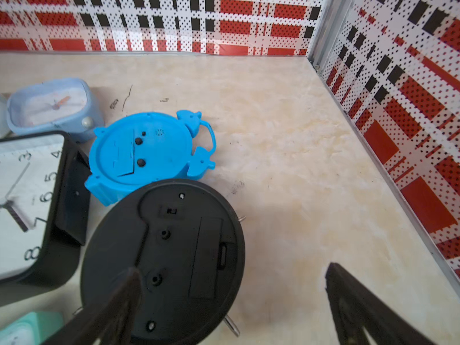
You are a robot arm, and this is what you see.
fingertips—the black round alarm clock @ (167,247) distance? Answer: Something like 0.072m.
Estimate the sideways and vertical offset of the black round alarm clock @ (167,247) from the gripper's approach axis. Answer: It's 0.049m left and 0.028m down in the gripper's frame.
